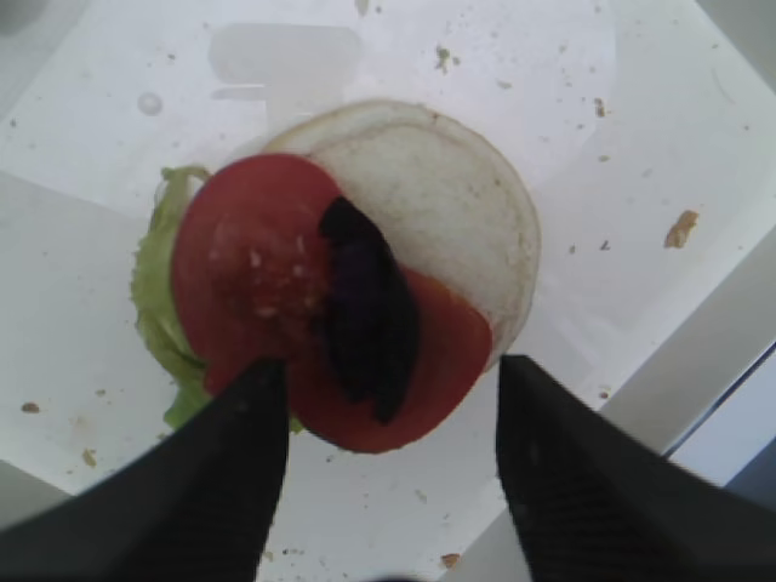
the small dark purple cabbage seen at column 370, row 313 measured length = 5.0 cm
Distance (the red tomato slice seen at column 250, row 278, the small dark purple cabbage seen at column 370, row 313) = 3.1 cm
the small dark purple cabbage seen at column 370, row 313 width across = 2.5 cm
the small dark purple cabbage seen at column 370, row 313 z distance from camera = 13.8 cm
